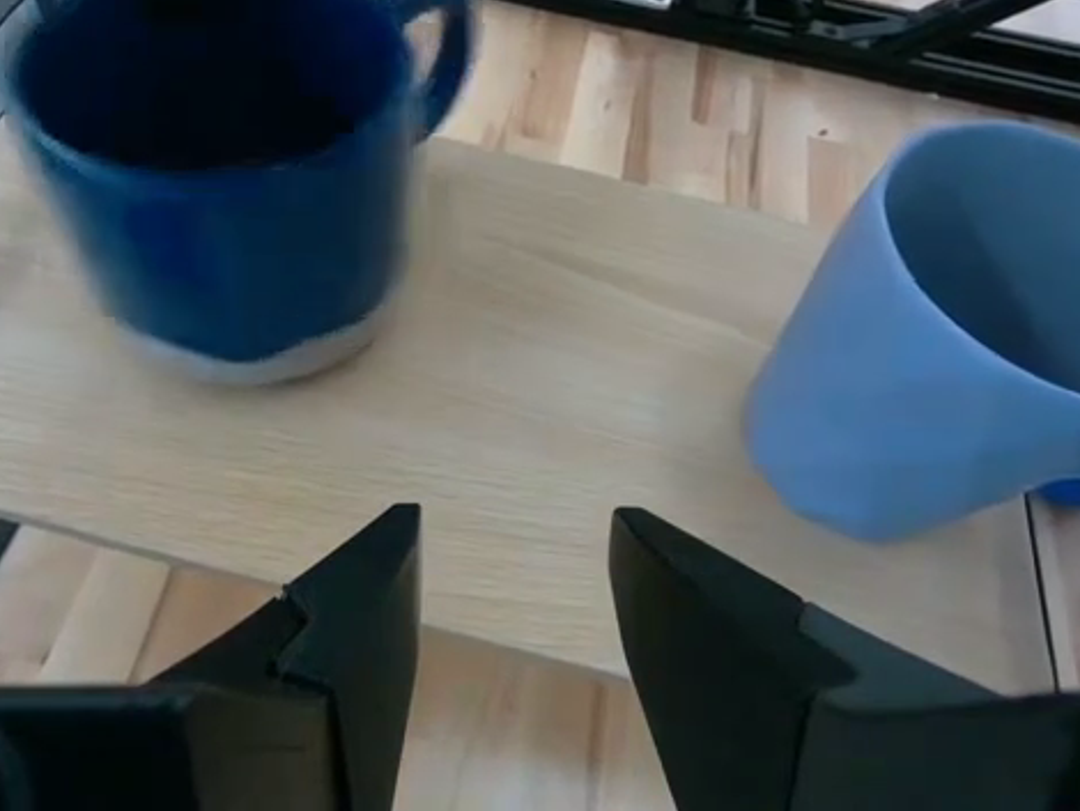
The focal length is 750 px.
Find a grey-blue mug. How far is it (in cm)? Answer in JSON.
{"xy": [968, 380], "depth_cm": 16.4}
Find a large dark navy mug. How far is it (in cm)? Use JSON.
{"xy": [224, 120], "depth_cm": 24.8}
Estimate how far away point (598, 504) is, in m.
0.235
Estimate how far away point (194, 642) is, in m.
0.339
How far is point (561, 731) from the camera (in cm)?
33.7
